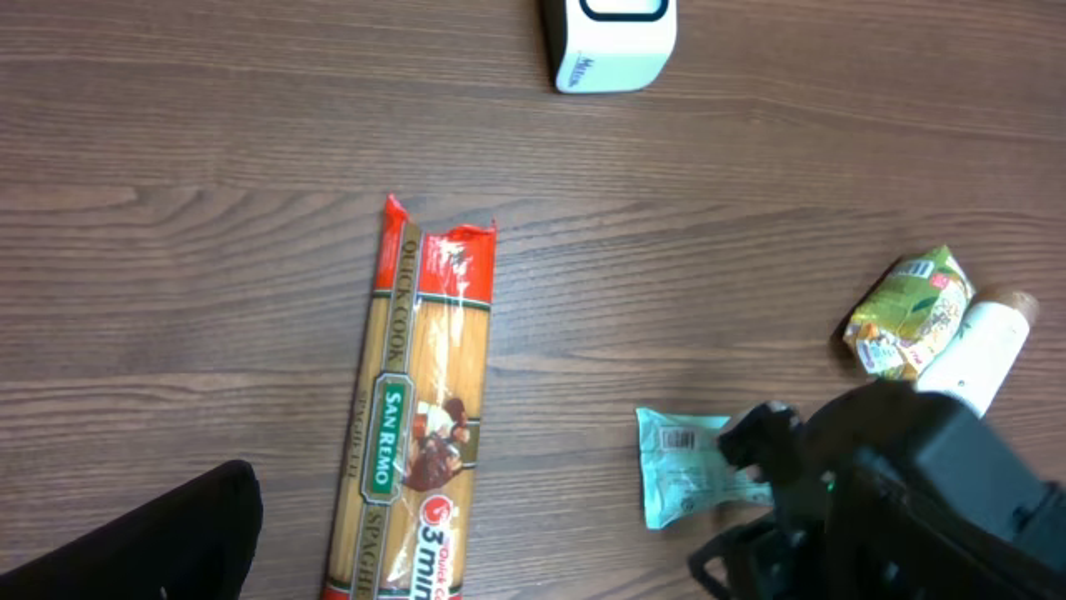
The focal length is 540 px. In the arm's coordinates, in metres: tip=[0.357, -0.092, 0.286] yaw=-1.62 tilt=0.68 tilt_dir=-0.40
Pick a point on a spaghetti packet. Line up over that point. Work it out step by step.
Spaghetti packet: pixel (402, 522)
Spot straight below the gripper: (421, 425)
Offset right in the image ≈ -0.009 m
Offset up in the image ≈ -0.058 m
Image right, in the arm's axes = (cos(yaw), sin(yaw)) = (cos(-1.62), sin(-1.62)) = (-0.049, -0.999)
Image up, in the arm's axes = (-sin(yaw), cos(yaw)) = (0.999, -0.049)
Move = offset right * image right + offset up * image up = -0.009 * (-0.049, -0.999) + (-0.058) * (0.999, -0.049) = (-0.058, 0.012) m
Target = tip + move = (0.357, -0.092) + (-0.058, 0.012) = (0.299, -0.080) m
Distance to move = sqrt((-0.058)^2 + 0.012^2) = 0.059 m
Lined up before moving (within 0.02 m)? 0.059 >= 0.02, so no
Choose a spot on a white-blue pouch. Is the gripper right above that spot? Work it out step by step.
White-blue pouch: pixel (693, 482)
Spot straight below the gripper: (421, 425)
Offset right in the image ≈ 0.212 m
Offset up in the image ≈ -0.046 m
Image right, in the arm's axes = (cos(yaw), sin(yaw)) = (cos(-1.62), sin(-1.62)) = (-0.049, -0.999)
Image up, in the arm's axes = (-sin(yaw), cos(yaw)) = (0.999, -0.049)
Move = offset right * image right + offset up * image up = 0.212 * (-0.049, -0.999) + (-0.046) * (0.999, -0.049) = (-0.056, -0.210) m
Target = tip + move = (0.357, -0.092) + (-0.056, -0.210) = (0.301, -0.302) m
Distance to move = sqrt((-0.056)^2 + (-0.210)^2) = 0.217 m
Lined up (within 0.02 m)? 0.217 >= 0.02, so no
